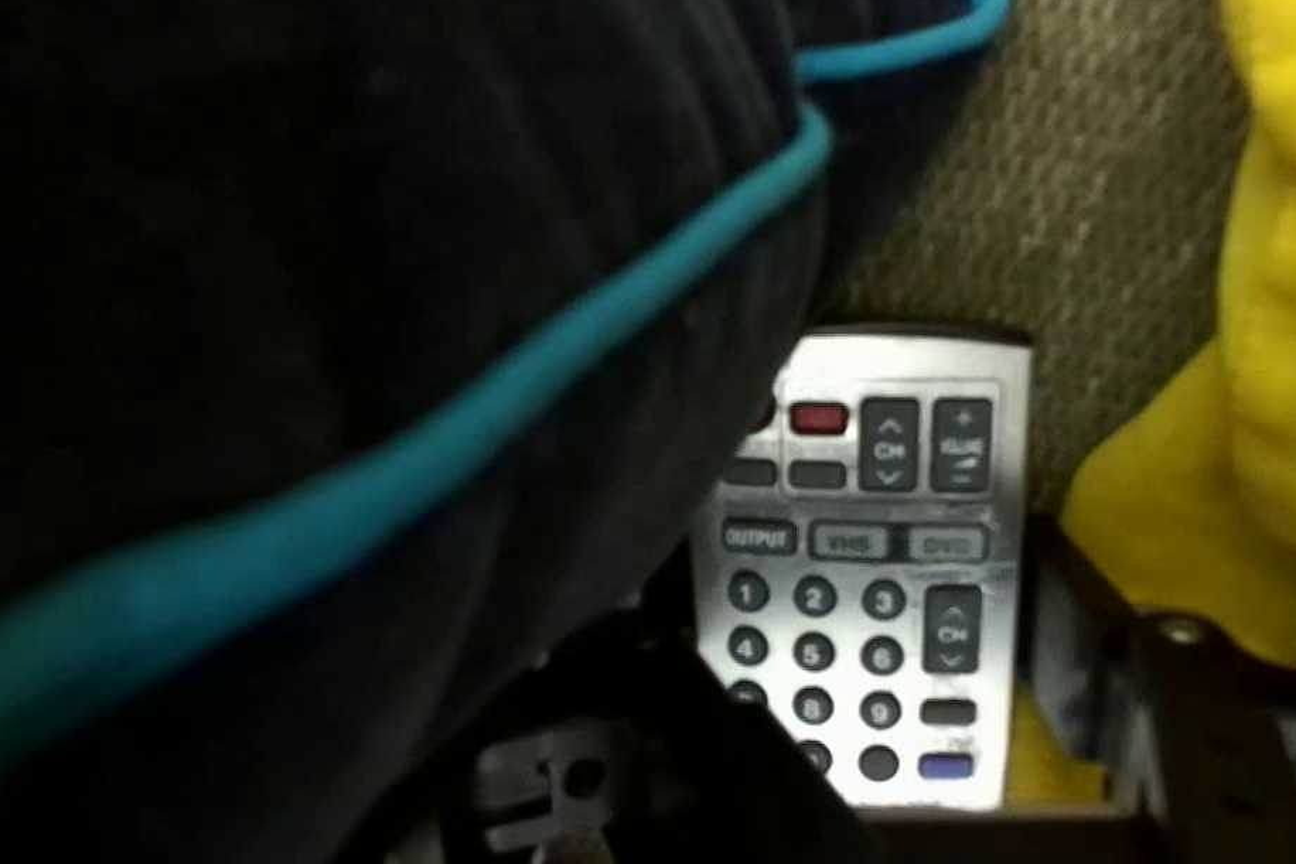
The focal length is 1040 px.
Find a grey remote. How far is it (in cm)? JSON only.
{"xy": [859, 523], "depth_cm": 15.6}
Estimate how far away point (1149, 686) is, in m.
0.107
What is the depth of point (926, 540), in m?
0.156
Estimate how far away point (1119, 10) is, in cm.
14.1
